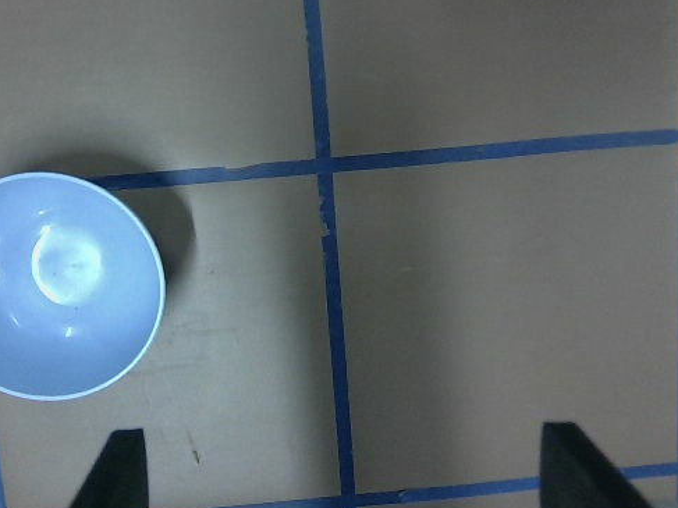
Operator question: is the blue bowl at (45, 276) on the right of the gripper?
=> Nope
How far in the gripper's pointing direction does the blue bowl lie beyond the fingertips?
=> 26.6 centimetres
